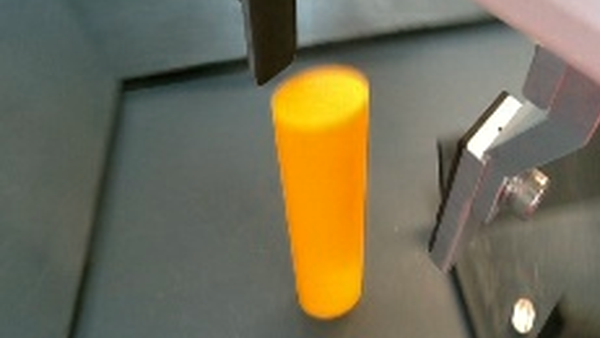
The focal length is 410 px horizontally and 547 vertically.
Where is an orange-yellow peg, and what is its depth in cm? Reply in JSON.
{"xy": [320, 115], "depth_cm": 13.9}
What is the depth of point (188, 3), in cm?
30.4
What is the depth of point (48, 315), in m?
0.205
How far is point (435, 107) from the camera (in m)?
0.288
